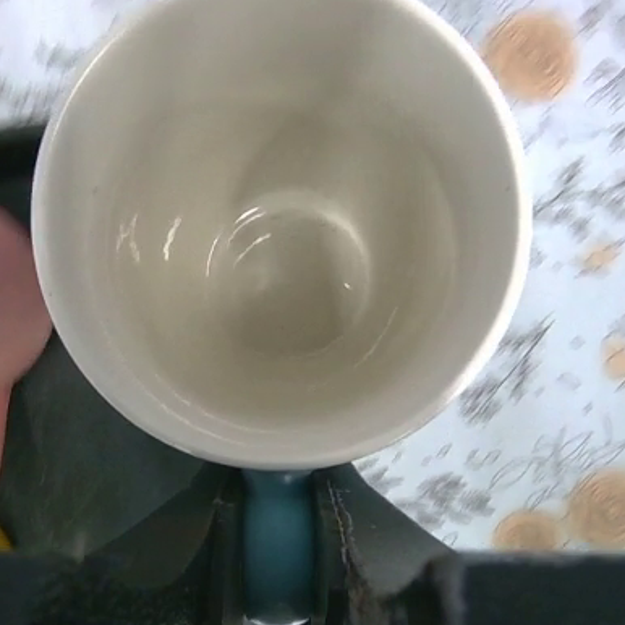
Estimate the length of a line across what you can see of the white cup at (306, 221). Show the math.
Actual size ≈ 7.9 cm
Edges: (33, 221), (530, 221)
Size in pixels = 530 - 33 = 497 px
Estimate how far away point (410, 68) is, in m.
0.11
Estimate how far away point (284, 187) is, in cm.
14.5
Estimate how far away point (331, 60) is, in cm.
11.2
